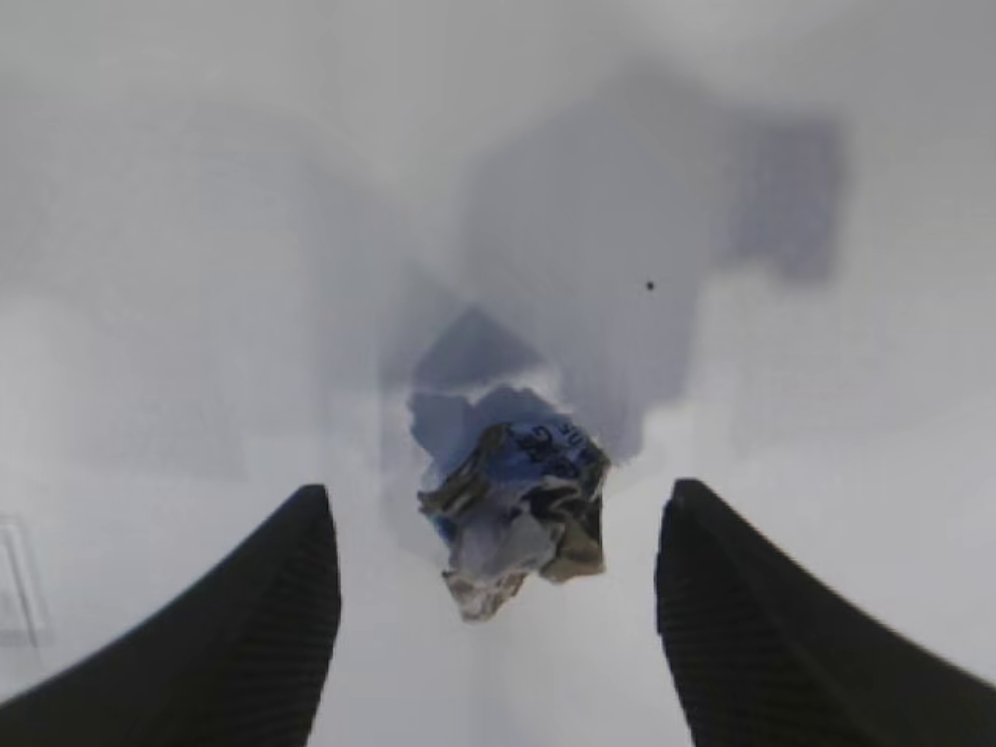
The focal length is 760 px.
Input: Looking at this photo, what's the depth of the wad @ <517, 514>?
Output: Somewhere near 4.8 inches.
